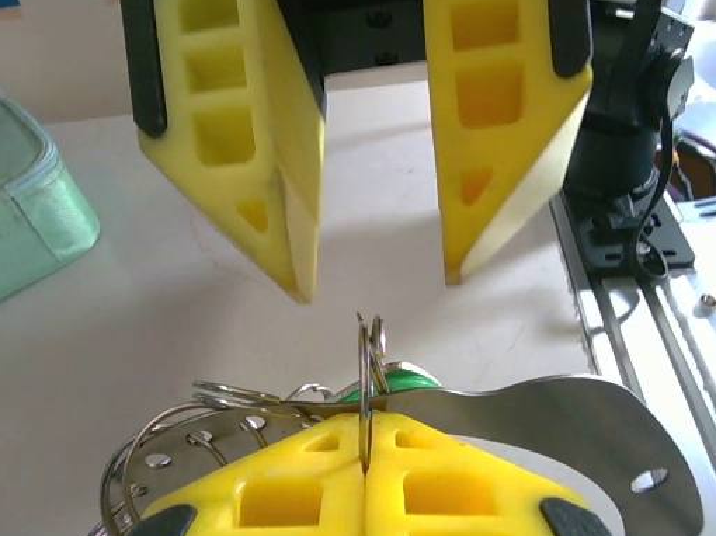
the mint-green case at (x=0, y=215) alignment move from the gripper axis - Left: 28.1 centimeters; down: 9.5 centimeters.
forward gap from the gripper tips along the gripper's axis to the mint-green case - 31.9 centimeters.
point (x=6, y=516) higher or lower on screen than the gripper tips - Lower.
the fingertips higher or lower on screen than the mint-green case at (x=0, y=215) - Lower.
